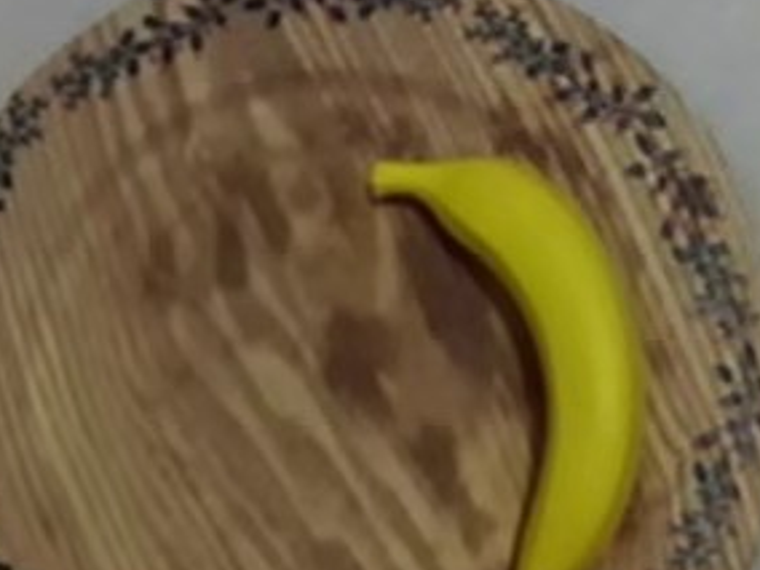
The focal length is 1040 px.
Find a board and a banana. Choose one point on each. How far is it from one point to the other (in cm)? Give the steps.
Board: at (194, 450), depth ~ 37.7 cm
Banana: at (584, 357), depth ~ 33.8 cm
Gap across the image ~ 13.9 cm
Depth gap = 37.7 - 33.8 = 3.9 cm
Distance = sqrt(gap across the image**2 + depth gap**2) = sqrt(13.9**2 + 3.9**2) = 14.4 cm
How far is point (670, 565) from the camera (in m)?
0.344
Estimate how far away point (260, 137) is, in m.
0.384
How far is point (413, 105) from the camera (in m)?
0.377
